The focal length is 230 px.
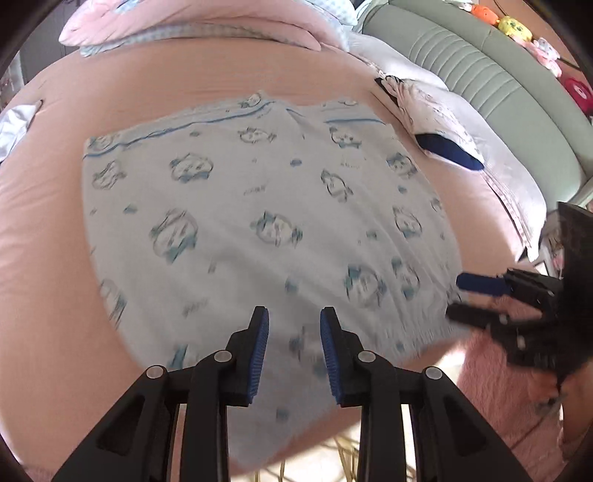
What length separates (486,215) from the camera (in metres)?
0.364

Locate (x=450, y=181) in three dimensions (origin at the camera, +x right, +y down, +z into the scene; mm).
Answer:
(317, -143, 365)

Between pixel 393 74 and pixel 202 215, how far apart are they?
85.0 centimetres

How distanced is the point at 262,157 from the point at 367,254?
15.8 centimetres

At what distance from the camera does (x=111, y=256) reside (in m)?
0.162

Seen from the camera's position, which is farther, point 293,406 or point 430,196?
point 430,196

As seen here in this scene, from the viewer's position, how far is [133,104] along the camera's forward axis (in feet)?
0.821

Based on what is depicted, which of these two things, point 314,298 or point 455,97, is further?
point 455,97

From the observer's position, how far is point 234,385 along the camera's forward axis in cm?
7.0

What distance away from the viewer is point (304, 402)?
0.522 feet

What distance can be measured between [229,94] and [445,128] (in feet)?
1.401

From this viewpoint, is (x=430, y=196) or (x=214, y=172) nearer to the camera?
(x=214, y=172)

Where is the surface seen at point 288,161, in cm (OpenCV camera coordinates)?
(-0.6, -10.5, 25.0)

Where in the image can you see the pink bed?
(48, 241)

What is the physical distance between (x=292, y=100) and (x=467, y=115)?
28.56 inches

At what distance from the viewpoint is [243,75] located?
0.345 m

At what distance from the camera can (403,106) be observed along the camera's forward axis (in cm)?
35.9

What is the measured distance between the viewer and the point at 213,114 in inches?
10.59
